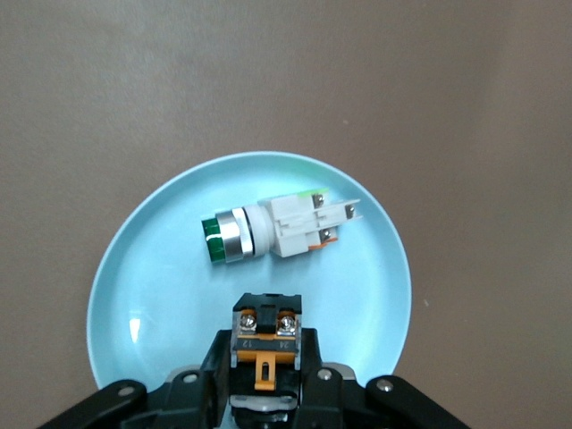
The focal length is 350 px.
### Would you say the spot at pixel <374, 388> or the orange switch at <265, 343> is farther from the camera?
The orange switch at <265, 343>.

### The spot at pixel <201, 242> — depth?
7.6 inches.

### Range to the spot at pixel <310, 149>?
8.3 inches.

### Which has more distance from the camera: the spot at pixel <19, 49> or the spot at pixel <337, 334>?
The spot at pixel <337, 334>.

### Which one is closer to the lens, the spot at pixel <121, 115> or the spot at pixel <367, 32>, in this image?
The spot at pixel <121, 115>.

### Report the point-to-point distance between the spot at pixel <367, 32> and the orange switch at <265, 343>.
7.6 inches.

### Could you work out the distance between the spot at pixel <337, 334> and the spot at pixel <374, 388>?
4.5 inches.

